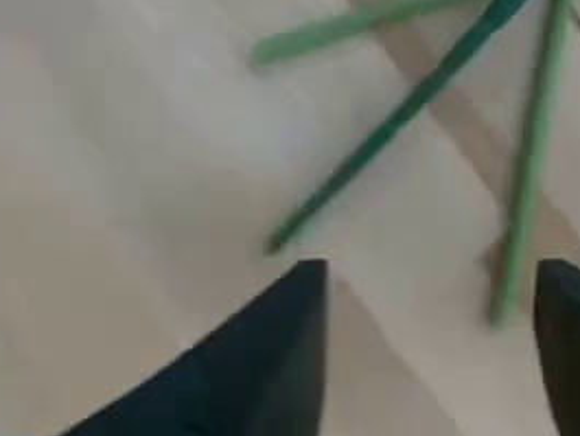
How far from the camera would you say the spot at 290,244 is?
~18.9 cm.
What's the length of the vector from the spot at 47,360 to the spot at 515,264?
~12.5 cm.
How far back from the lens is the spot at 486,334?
~18.7 cm.
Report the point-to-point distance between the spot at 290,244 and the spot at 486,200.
~5.3 cm.
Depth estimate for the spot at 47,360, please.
~19.6 cm.
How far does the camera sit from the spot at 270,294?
~9.3 cm.
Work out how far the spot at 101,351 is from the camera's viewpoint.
~19.5 cm.
